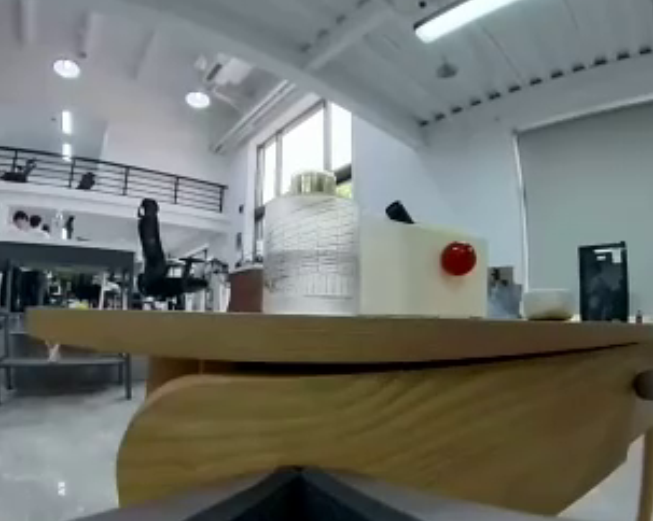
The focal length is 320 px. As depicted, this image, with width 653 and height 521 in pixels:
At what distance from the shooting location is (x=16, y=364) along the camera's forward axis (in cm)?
110.9

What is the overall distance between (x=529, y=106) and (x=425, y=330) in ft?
14.059

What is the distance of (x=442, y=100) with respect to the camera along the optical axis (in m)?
3.694

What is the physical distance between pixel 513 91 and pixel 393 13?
197.7cm

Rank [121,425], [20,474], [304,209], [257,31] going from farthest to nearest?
[257,31] → [121,425] → [20,474] → [304,209]

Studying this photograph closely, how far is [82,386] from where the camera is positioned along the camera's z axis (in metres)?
1.517

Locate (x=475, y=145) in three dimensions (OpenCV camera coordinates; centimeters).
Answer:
(179.2, -141.9, 377.7)

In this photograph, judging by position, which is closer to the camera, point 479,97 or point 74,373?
point 74,373

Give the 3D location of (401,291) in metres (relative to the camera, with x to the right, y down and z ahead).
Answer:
(0.066, 0.026, 0.280)

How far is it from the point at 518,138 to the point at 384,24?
2027 mm

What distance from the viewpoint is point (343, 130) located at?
5797mm

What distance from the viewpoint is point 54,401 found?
1.173m

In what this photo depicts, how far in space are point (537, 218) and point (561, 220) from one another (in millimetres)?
254

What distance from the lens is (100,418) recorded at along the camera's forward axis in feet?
3.486

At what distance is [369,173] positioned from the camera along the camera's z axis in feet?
16.351

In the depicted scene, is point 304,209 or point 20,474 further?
point 20,474

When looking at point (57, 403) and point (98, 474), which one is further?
point (57, 403)

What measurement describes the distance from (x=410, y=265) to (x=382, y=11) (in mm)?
2777

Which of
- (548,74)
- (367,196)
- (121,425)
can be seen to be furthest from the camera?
(367,196)

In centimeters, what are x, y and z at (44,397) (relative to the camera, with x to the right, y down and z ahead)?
(-143.7, 65.7, 120.9)

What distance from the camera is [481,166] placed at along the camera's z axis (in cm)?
370.1

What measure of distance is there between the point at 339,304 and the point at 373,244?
0.117 metres

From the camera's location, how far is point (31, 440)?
0.742m
